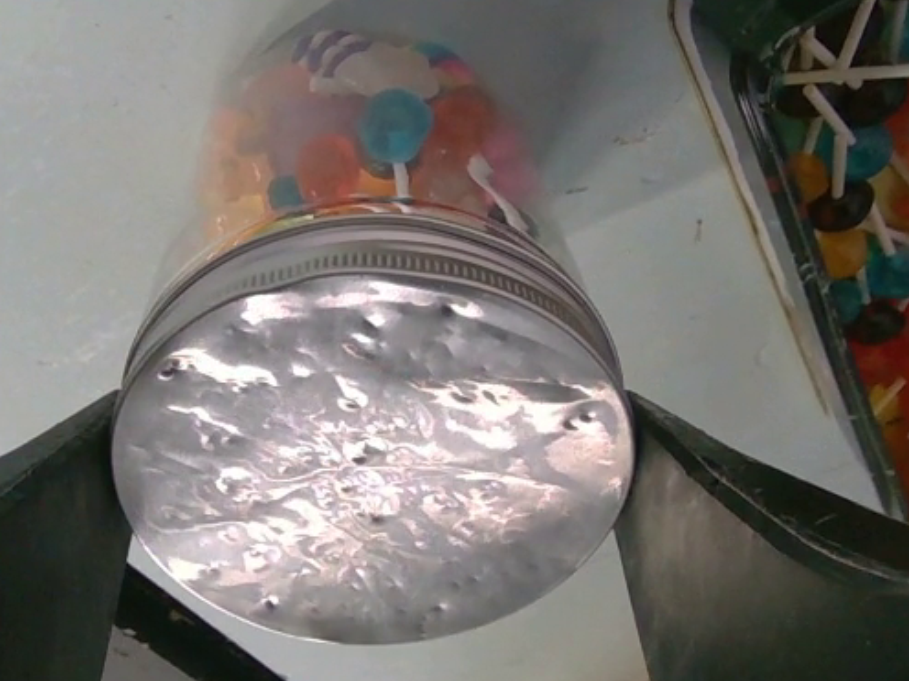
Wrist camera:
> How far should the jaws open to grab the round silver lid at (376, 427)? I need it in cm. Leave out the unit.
7.7
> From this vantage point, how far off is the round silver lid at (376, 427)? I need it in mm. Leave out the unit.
115
